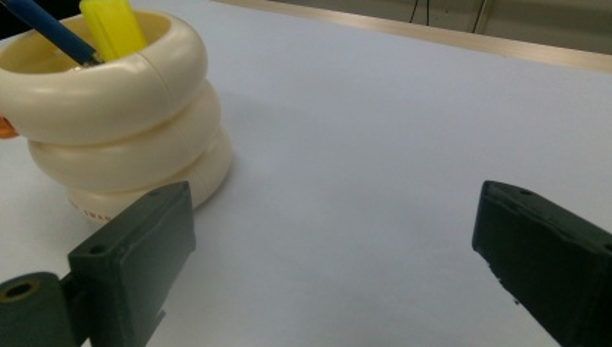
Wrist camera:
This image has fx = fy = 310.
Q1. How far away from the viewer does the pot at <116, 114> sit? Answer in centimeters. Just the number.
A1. 13.5

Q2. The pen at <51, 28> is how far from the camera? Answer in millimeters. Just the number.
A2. 157

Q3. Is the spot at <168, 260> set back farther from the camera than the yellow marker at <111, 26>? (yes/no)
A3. no

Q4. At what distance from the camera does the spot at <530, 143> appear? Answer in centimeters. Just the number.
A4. 22.8

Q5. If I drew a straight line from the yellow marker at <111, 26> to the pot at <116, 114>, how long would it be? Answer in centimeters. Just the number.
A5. 6.4

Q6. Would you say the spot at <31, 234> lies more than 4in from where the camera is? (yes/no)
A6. yes

